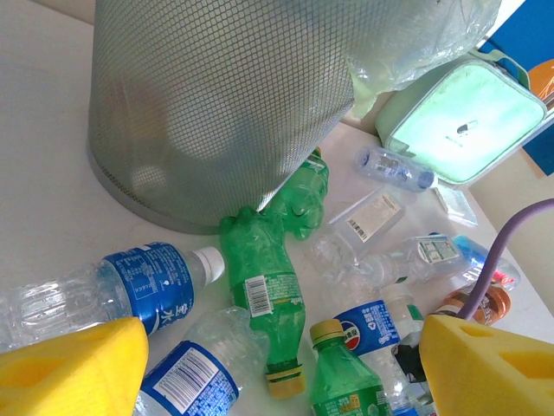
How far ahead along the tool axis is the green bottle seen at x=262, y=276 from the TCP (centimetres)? Roughly 16 centimetres ahead of the tips.
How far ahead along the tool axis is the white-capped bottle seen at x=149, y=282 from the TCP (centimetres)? Roughly 11 centimetres ahead of the tips.
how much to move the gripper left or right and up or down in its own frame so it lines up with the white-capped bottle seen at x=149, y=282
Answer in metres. Move 0.09 metres left and 0.07 metres down.
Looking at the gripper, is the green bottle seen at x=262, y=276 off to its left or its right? Left, judging by the image.
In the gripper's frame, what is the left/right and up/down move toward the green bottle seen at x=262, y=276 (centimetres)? Move the gripper 1 centimetre left and 10 centimetres down.
